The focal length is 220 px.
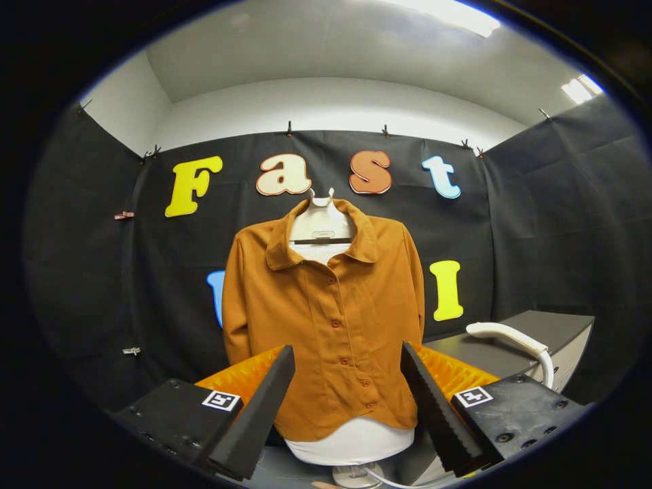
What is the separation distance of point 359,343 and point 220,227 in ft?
2.402

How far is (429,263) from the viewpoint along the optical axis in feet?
3.081

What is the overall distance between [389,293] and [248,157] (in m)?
0.895

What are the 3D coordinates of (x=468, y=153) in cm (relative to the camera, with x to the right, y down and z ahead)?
(87.8, -68.0, 108.5)

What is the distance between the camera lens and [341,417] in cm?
33.8

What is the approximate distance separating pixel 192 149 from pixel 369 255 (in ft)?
3.548

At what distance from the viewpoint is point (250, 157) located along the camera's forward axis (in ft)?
3.006

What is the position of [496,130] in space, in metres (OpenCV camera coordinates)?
(1.418, -1.166, 1.226)

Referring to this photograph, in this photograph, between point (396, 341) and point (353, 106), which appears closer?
point (396, 341)

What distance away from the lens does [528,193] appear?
783mm

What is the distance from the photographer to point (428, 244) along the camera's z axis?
3.140 ft

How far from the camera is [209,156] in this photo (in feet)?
2.932

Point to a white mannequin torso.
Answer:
[352, 441]

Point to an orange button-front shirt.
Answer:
(322,325)

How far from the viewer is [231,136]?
96.9 centimetres

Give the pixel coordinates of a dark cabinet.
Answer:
(538, 325)

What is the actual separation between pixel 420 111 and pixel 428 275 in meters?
1.258

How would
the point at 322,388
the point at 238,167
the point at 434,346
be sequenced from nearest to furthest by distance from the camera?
1. the point at 322,388
2. the point at 434,346
3. the point at 238,167

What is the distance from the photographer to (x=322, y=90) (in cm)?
111.3

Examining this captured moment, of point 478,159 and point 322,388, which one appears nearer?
point 322,388
